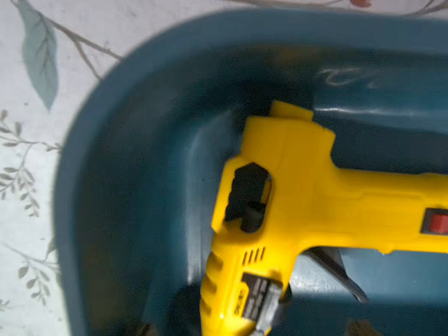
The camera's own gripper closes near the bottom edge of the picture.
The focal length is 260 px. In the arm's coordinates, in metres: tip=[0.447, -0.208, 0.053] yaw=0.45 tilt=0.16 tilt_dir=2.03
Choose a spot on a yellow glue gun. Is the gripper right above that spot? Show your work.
Yellow glue gun: at (294, 205)
Spot straight below the gripper: (257, 323)
Offset right in the picture ~ 0.013 m
Offset up in the picture ~ 0.045 m
Picture right, in the arm's axes = (cos(yaw), sin(yaw)) = (cos(0.45), sin(0.45)) = (0.900, 0.435)
Picture up, in the arm's axes = (-sin(yaw), cos(yaw)) = (-0.435, 0.900)
Move = offset right * picture right + offset up * picture up = 0.013 * (0.900, 0.435) + 0.045 * (-0.435, 0.900) = (-0.008, 0.046) m
Goal = tip + move = (0.447, -0.208) + (-0.008, 0.046) = (0.439, -0.162) m
Length of the move = sqrt((-0.008)**2 + 0.046**2) = 0.047 m
Lined up (within 0.02 m)? 0.047 >= 0.02, so no
